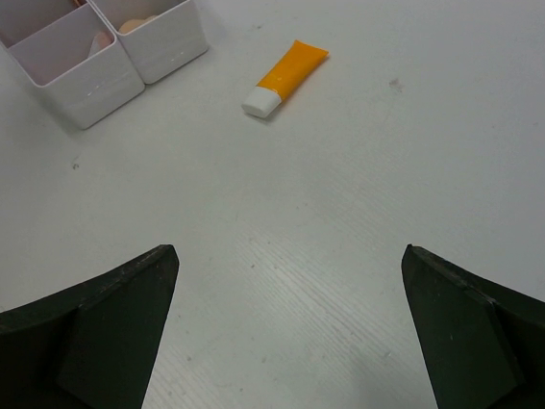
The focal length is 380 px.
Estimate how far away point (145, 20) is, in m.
0.418
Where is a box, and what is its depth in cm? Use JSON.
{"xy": [88, 91], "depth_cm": 39.7}
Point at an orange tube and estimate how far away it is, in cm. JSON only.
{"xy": [292, 69], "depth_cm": 41.1}
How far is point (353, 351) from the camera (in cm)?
28.5
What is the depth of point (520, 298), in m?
0.088
